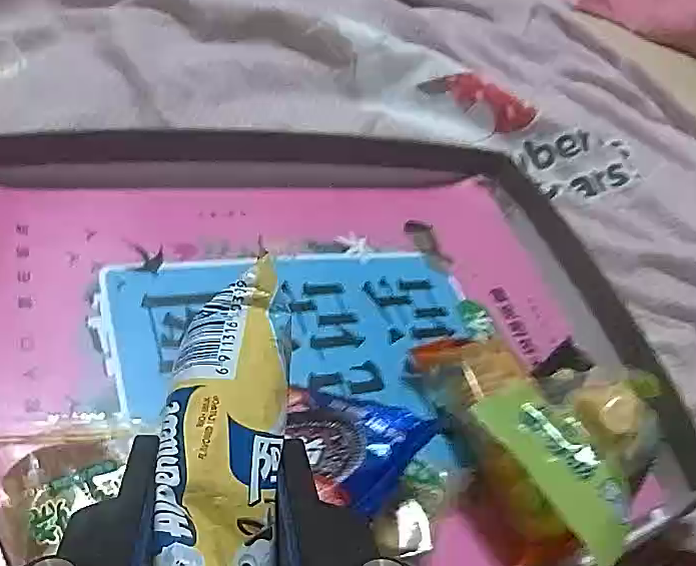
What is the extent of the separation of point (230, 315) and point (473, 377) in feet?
0.436

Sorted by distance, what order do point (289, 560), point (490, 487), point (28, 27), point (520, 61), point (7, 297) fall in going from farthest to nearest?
point (520, 61) → point (28, 27) → point (490, 487) → point (7, 297) → point (289, 560)

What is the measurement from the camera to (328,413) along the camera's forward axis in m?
0.177

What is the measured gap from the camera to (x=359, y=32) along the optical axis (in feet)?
1.300

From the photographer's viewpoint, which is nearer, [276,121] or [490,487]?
[490,487]

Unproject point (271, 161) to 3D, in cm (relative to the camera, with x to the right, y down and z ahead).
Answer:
(-3.7, -6.1, 30.3)

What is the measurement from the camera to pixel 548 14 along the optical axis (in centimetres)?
61.0

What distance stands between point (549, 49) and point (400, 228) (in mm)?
355

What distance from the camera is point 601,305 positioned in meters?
0.310

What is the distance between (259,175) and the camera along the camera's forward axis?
0.300 m

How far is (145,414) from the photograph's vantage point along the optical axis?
0.660ft

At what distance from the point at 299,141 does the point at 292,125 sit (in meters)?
0.056

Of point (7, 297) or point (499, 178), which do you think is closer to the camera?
point (7, 297)

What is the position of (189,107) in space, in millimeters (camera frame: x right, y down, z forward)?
(-86, -99, 328)

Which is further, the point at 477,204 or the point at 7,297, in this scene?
the point at 477,204

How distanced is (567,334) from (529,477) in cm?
12.6

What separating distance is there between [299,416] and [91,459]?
6.1 centimetres

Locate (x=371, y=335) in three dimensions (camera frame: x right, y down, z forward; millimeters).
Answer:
(10, 22, 262)

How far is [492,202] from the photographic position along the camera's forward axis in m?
0.357

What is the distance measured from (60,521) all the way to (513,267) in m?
0.260

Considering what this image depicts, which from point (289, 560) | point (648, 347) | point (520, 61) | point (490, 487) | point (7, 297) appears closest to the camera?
point (289, 560)

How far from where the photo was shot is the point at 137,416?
0.654 feet

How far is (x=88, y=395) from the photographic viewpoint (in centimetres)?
19.7
